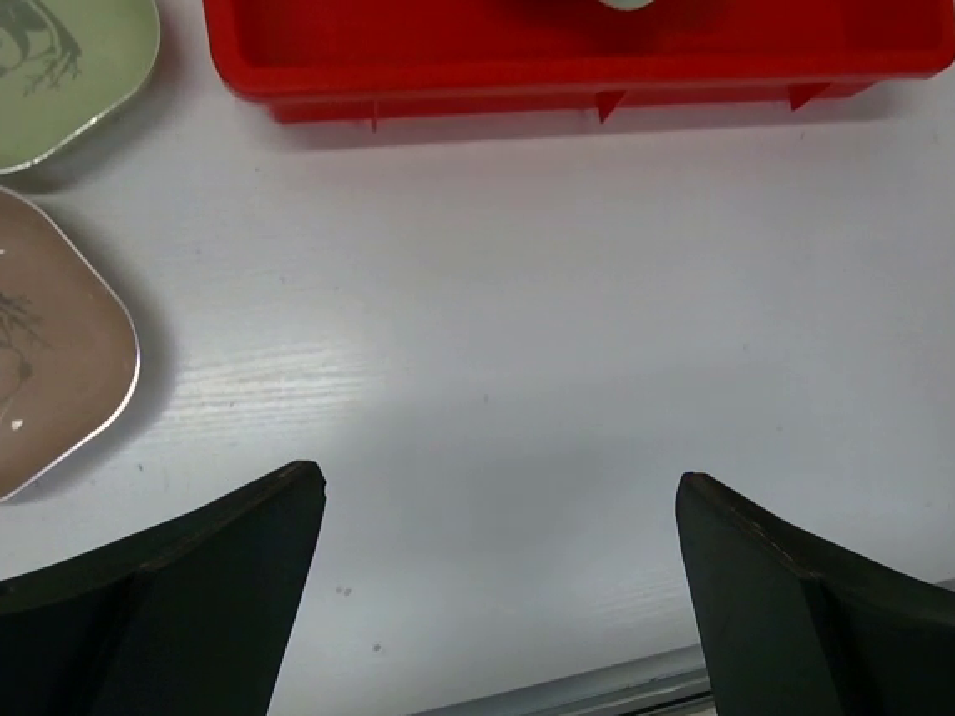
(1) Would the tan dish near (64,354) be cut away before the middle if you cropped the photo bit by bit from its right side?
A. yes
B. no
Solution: B.
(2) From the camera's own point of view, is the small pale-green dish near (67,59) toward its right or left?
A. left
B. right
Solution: A.
